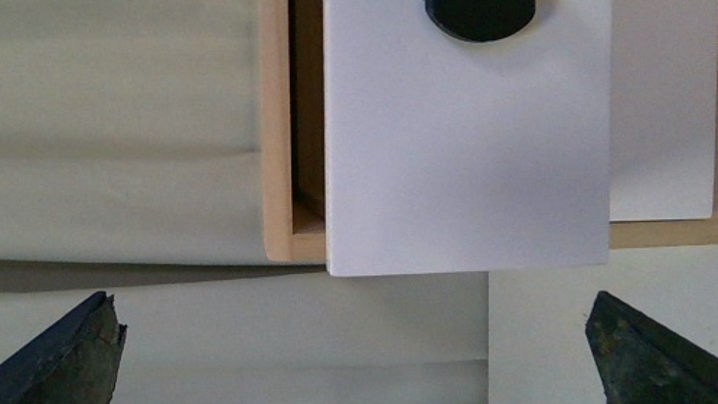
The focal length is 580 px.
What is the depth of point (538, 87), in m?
0.15
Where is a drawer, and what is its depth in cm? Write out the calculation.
Pixel: (464, 130)
Edges: (325, 58), (610, 58)
Span in the image = 610 - 325 = 285 px
True span ~ 7.5 cm
Depth = focal length * true span / span in the image = 580 * 7.5 / 285 = 15.3 cm
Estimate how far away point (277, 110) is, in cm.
22.3
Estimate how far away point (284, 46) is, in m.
0.22
